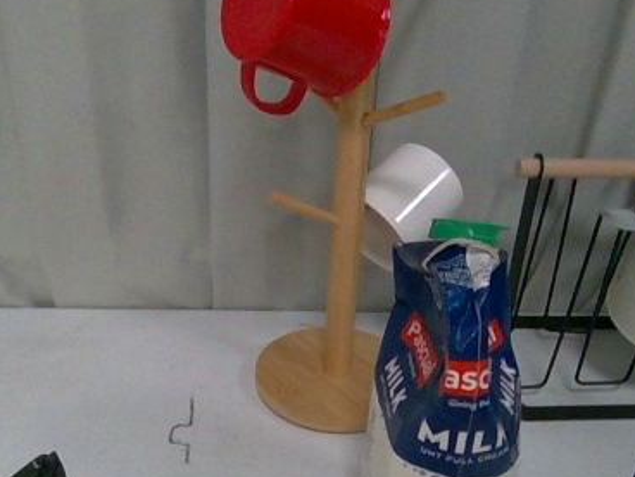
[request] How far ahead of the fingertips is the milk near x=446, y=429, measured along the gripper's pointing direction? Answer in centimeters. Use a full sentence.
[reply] The milk near x=446, y=429 lies ahead of the gripper tips, along the gripper axis, by 15.3 cm.
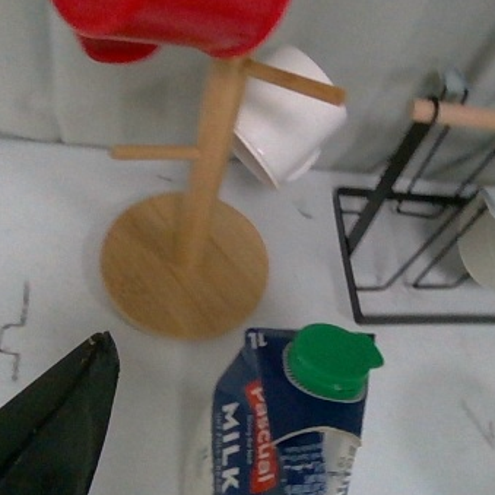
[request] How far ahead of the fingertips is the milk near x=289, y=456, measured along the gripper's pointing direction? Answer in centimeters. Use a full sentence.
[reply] The milk near x=289, y=456 lies ahead of the gripper tips, along the gripper axis, by 5.0 cm.
